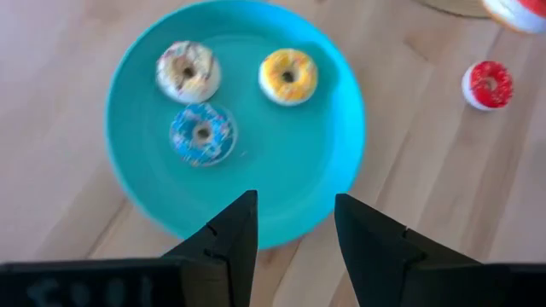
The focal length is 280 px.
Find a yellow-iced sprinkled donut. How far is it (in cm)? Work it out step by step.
Pixel: (288, 72)
Opposite edges: (259, 77), (316, 77)
Size in pixels = 316 - 259 = 57 px
Real size ≈ 4.8 cm
Depth = focal length * real size / size in pixels = 280 * 4.8 / 57 = 23.6 cm
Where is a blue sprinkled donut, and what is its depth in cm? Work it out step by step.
Pixel: (203, 129)
Opposite edges: (184, 109), (223, 159)
Size in pixels = sqrt((223 - 184)^2 + (159 - 109)^2) = 63 px
Real size ≈ 4.8 cm
Depth = focal length * real size / size in pixels = 280 * 4.8 / 63 = 21.3 cm
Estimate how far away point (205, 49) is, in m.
0.218
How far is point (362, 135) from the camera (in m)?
0.224
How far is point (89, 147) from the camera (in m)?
0.214
